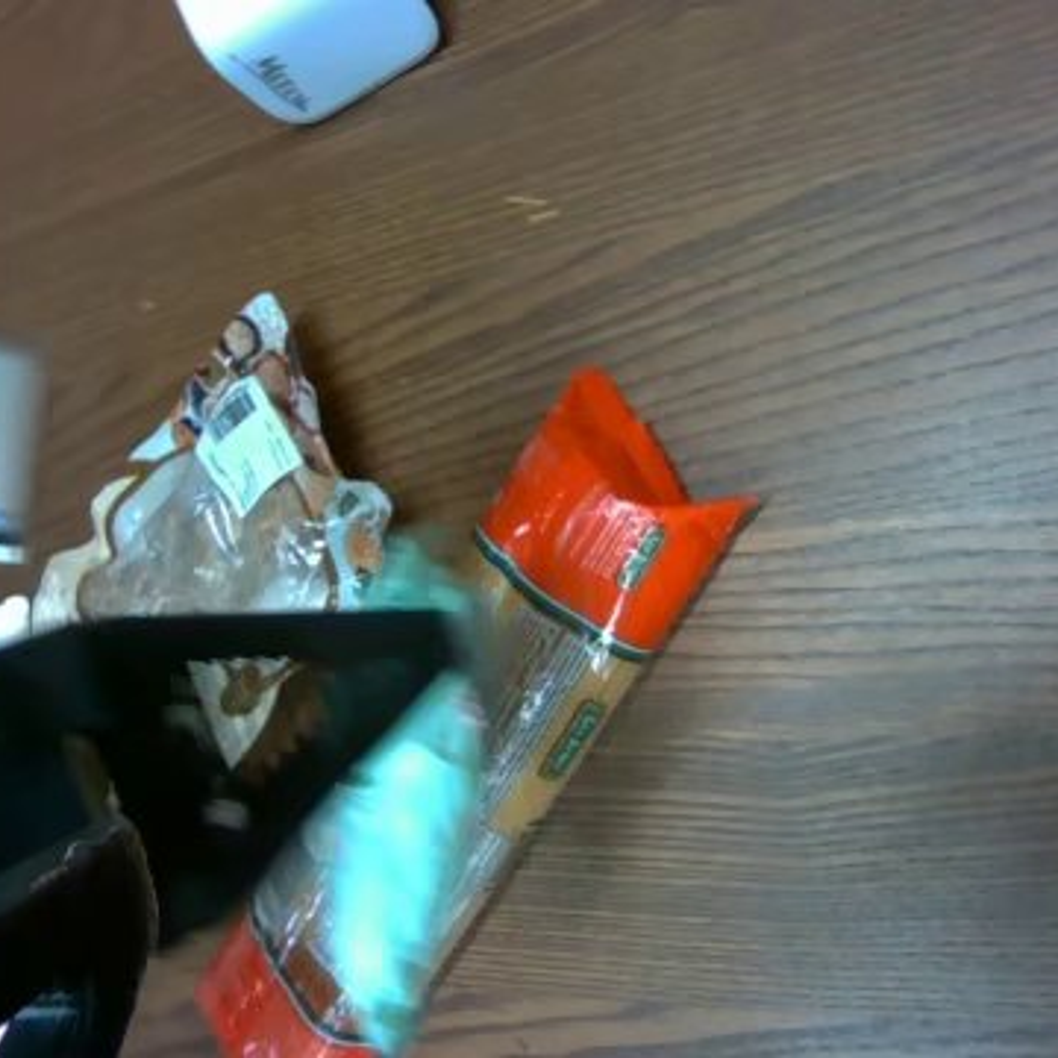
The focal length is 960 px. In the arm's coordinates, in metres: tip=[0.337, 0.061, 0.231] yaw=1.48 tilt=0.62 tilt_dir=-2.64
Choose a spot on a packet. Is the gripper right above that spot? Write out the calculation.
Packet: at (595, 553)
Spot straight below the gripper: (879, 677)
Gap right in the image ≈ -0.087 m
Gap up in the image ≈ 0.041 m
Image right, in the arm's axes = (cos(yaw), sin(yaw)) = (cos(1.48), sin(1.48)) = (0.091, 0.996)
Image up, in the arm's axes = (-sin(yaw), cos(yaw)) = (-0.996, 0.091)
Move = gap right × image right + gap up × image up = -0.087 × (0.091, 0.996) + 0.041 × (-0.996, 0.091) = (-0.049, -0.083) m
New position = tip + move = (0.337, 0.061) + (-0.049, -0.083) = (0.288, -0.022) m
Distance to move = √((-0.049)² + (-0.083)²) = 0.096 m
Lined up (within 0.02 m)? 0.096 ≥ 0.02, so no
